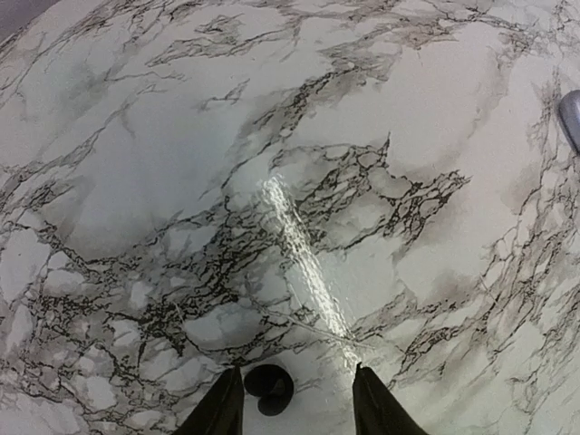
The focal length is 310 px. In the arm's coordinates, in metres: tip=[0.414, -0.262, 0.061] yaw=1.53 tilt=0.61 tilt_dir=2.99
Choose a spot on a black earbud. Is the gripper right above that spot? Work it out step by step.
Black earbud: pixel (268, 382)
Where the gripper would land: (291, 348)
Offset right in the image ≈ -0.011 m
Offset up in the image ≈ -0.015 m
Image right, in the arm's axes = (cos(yaw), sin(yaw)) = (cos(1.53), sin(1.53)) = (0.041, 0.999)
Image up, in the arm's axes = (-sin(yaw), cos(yaw)) = (-0.999, 0.041)
Move = offset right · image right + offset up · image up = -0.011 · (0.041, 0.999) + (-0.015) · (-0.999, 0.041) = (0.015, -0.012) m
Goal = tip + move = (0.414, -0.262) + (0.015, -0.012) = (0.429, -0.274) m
Length of the move = √(0.015² + (-0.012)²) = 0.019 m
Lined up (within 0.02 m)? 0.019 < 0.02, so yes
